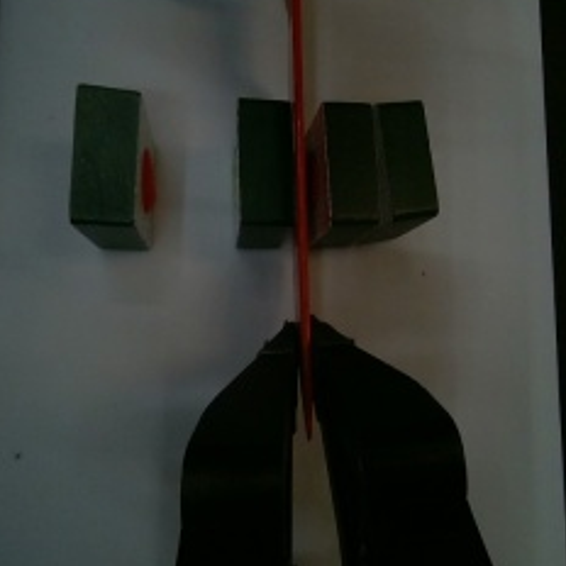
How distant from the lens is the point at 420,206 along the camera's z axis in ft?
0.430

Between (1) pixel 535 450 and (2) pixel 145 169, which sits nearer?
(2) pixel 145 169

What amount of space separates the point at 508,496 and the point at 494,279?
7.3 cm

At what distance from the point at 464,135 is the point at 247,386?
0.149 metres

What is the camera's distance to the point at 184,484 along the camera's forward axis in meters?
0.071

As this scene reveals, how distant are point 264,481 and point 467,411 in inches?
5.06

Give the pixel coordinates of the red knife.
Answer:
(298, 208)

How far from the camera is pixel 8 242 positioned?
14.8 centimetres

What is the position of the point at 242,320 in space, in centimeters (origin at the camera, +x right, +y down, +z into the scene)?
(-1.7, 1.2, 15.7)

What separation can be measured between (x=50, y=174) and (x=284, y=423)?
0.131m

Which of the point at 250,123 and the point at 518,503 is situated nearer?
the point at 250,123

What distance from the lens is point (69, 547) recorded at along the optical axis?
0.139m

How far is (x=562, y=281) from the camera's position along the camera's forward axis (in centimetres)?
17.7

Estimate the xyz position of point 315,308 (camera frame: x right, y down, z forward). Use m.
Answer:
(0.014, 0.008, 0.161)

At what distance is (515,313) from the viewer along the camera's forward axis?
17.3 cm

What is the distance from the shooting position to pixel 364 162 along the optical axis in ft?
0.429

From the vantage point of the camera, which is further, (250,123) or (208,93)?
(208,93)

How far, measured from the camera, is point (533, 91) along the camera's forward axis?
0.616ft
